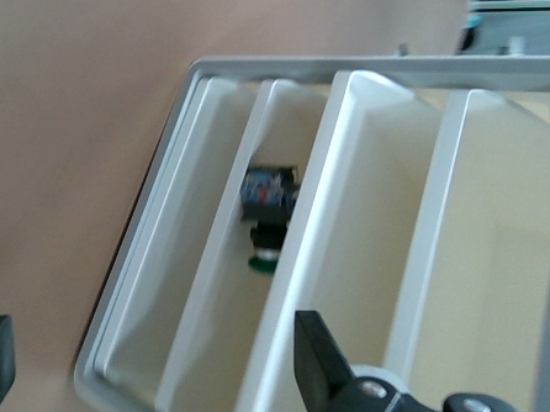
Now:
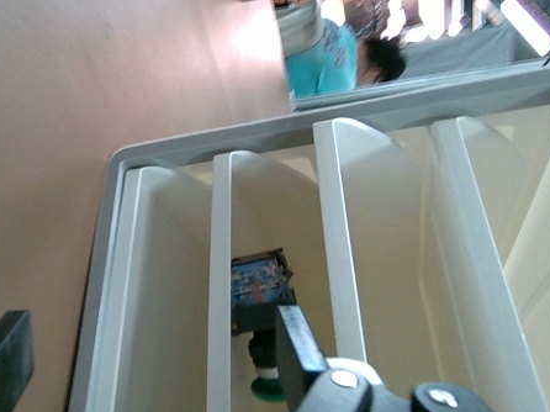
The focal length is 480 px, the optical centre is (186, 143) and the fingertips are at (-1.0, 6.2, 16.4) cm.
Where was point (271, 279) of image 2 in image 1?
[272, 189]
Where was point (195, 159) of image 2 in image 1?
[254, 79]
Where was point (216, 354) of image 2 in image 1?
[218, 230]
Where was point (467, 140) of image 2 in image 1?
[473, 112]
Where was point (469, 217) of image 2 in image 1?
[434, 179]
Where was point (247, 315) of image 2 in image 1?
[253, 209]
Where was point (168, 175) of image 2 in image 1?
[232, 87]
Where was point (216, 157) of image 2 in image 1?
[263, 82]
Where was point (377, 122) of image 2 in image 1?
[404, 79]
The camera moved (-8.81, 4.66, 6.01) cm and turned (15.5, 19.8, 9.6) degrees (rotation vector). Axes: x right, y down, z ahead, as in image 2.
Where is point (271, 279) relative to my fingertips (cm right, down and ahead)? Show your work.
Same point in image 1: (272, 189)
Lens distortion: small
Without the rotation = (272, 189) rotated by (-15.5, -19.8, -9.6) degrees = (123, 325)
Shift in x = 123 - 271 = -148 px
Pixels from centre = 123 - 186 = -63 px
Depth = (focal length * move right - pixels from centre * move ahead) / shift = (480 * (-8.81) - (-63) * 6.01) / (-148) = (-4228.8 - (-378.63)) / (-148) = -3850.17 / (-148) = 26.0 cm
Right of the camera = (x - centre x) * depth / focal length = (271 - 186) * 26.0 / 480 = 4.6 cm
Down from the camera = (y - centre y) * depth / focal length = (279 - 143) * 26.0 / 480 = 7.4 cm
Offset = (right, down, depth) - fingertips = (4.6, 7.4, 26.0) - (-1.0, 6.2, 16.4) = (5.6, 1.2, 9.6) cm
Between the fingers? no
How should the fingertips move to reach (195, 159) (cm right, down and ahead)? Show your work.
Same point in image 1: (254, 79)
Lens distortion: small
Without the rotation = (254, 79) rotated by (-15.5, -19.8, -9.6) degrees = (85, 214)
Shift in x = 85 - 195 = -110 px
Pixels from centre = 85 - 186 = -101 px
Depth = (focal length * move right - pixels from centre * move ahead) / shift = (480 * (-8.81) - (-101) * 6.01) / (-110) = (-4228.8 - (-607.01)) / (-110) = -3621.79 / (-110) = 32.9 cm
Right of the camera = (x - centre x) * depth / focal length = (195 - 186) * 32.9 / 480 = 0.6 cm
Down from the camera = (y - centre y) * depth / focal length = (159 - 143) * 32.9 / 480 = 1.1 cm
Offset = (right, down, depth) - fingertips = (0.6, 1.1, 32.9) - (-1.0, 6.2, 16.4) = (1.6, -5.1, 16.5) cm
Between the fingers? no
